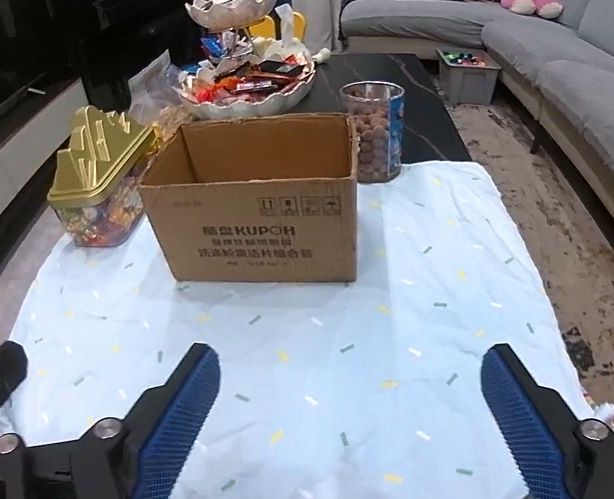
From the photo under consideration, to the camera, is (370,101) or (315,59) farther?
(315,59)

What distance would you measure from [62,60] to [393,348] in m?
2.062

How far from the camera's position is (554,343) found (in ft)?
1.188

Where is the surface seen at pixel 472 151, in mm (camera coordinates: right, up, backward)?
(641, 383, -1404)

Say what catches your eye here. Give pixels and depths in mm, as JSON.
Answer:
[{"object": "light blue cloth", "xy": [313, 361], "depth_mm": 396}, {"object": "open brown cardboard box", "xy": [256, 207], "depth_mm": 395}, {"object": "gold lid", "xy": [102, 175], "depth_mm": 515}]

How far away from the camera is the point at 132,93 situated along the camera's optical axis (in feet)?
2.213

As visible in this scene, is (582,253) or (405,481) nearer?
(405,481)

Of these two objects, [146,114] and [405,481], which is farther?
[146,114]

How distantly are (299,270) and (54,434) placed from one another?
355 mm

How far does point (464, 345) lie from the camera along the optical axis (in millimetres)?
383

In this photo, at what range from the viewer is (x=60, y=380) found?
0.395 meters

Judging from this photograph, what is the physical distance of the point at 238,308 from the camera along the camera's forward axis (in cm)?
45.8

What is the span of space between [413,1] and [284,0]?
95.1cm

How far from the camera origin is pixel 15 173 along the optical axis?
122.0cm

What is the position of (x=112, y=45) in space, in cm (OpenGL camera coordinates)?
(-107.2, 106.1, -171.6)

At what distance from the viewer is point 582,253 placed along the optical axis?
37.90 inches

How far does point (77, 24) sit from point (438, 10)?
183.4 centimetres

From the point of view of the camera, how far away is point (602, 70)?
1004 mm
